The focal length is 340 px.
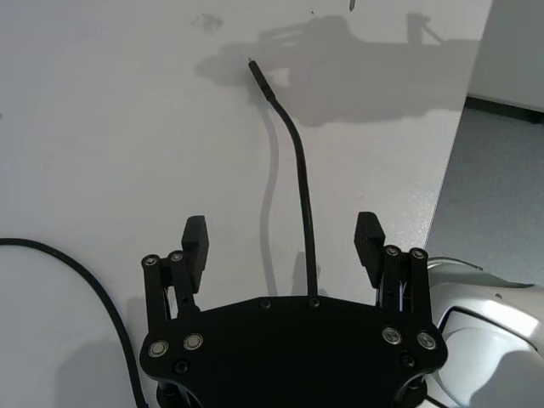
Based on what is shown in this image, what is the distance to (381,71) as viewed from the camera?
310 millimetres

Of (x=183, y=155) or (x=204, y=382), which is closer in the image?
(x=204, y=382)

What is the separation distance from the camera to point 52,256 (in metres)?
0.28

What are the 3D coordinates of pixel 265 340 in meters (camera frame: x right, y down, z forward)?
(-0.002, 0.043, 0.106)

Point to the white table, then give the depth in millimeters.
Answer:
(102,127), 298 millimeters

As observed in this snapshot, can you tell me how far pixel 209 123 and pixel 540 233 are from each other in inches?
44.50

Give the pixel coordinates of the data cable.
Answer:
(304,195)

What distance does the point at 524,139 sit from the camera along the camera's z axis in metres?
1.13

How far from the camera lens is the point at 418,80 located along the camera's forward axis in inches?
12.09

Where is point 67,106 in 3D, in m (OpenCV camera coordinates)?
(-0.187, -0.091, 0.305)

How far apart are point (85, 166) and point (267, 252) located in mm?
175

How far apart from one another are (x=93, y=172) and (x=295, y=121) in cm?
17.9

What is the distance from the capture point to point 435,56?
1.040 ft

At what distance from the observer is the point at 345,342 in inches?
4.14

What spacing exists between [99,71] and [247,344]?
1.034 feet

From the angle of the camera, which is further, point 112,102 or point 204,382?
point 112,102

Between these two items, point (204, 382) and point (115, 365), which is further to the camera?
point (115, 365)

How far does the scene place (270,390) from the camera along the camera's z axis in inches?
3.66

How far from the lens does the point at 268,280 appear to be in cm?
25.1
